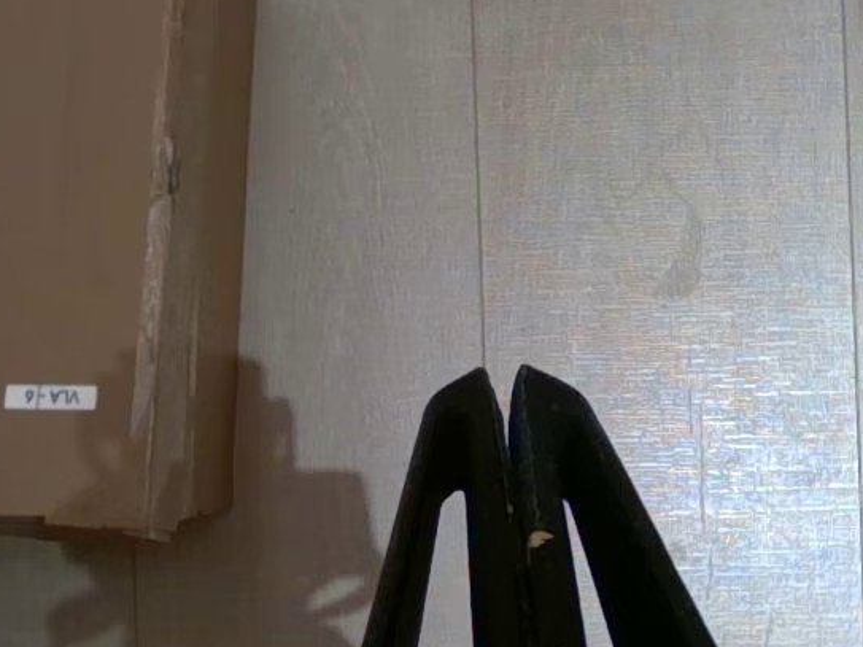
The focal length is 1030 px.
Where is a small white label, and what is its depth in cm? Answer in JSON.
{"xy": [29, 396], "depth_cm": 43.1}
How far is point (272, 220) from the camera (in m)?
0.569
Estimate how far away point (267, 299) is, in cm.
57.1
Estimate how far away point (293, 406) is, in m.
0.572
